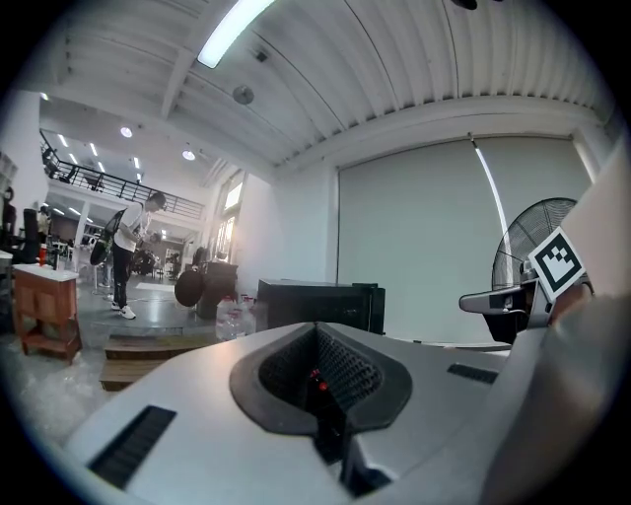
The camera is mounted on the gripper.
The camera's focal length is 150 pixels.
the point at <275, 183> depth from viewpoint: 2664 mm
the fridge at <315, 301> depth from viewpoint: 481 mm
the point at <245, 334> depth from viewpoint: 1502 mm
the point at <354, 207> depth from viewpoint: 1854 mm
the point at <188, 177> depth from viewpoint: 4415 mm
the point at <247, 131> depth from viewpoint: 1752 mm
